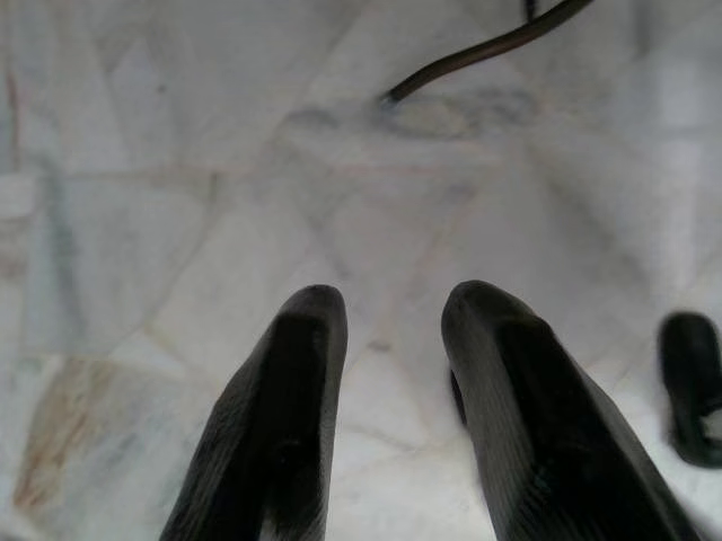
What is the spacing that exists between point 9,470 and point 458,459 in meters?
0.801

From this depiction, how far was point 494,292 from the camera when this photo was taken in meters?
0.091

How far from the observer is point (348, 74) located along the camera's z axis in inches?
31.82

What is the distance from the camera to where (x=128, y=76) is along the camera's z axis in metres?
0.854

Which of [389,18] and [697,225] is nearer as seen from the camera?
[697,225]

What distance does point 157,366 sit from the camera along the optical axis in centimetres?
80.0

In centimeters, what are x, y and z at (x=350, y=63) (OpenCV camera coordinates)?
(-2.9, -36.9, 81.2)

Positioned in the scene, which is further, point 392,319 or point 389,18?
point 389,18

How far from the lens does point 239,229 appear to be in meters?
0.800

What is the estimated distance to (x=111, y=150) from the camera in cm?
84.7

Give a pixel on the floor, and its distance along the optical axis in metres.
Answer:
[170,169], 0.832 metres

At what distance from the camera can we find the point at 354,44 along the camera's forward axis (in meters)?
0.816

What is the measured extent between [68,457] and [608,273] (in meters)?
0.944

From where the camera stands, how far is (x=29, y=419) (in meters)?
0.830

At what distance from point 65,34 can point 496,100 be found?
82.2cm

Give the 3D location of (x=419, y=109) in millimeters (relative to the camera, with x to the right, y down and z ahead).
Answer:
(86, -263, 746)

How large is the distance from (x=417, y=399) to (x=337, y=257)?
246 millimetres
